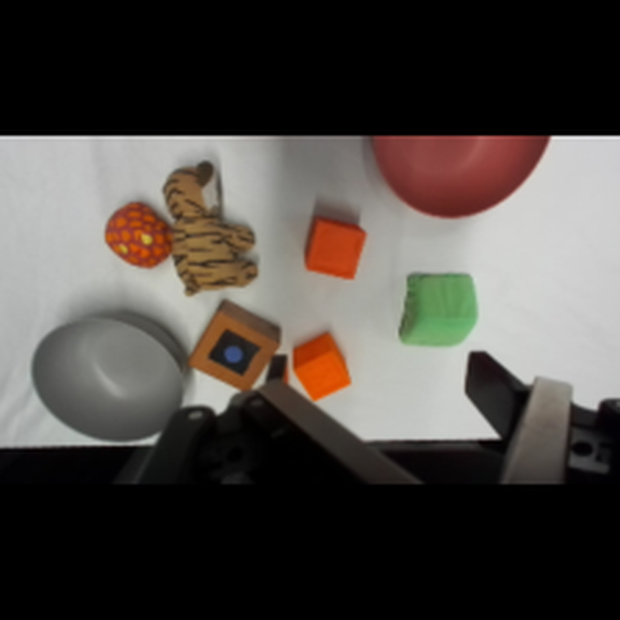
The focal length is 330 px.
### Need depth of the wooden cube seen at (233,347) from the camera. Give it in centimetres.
42.1

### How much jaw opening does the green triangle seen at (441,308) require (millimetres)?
85

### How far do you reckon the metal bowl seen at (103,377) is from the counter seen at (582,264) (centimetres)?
66.4

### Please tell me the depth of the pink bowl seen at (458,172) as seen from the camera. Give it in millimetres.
381

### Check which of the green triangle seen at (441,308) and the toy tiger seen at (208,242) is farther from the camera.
green triangle

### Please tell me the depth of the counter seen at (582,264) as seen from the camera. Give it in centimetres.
44.0

